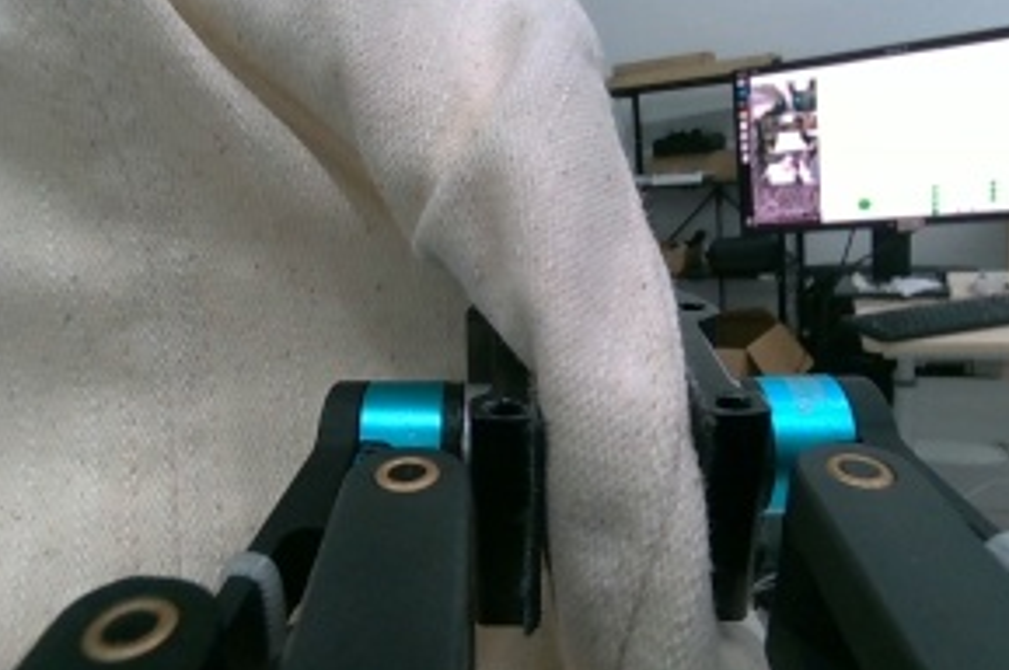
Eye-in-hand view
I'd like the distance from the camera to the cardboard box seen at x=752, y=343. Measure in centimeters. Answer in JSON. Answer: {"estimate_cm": 275.4}
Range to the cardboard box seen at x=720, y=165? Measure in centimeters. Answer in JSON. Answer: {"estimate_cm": 309.1}
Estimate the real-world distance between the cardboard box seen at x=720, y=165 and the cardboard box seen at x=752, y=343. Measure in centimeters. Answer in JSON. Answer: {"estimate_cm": 79.2}
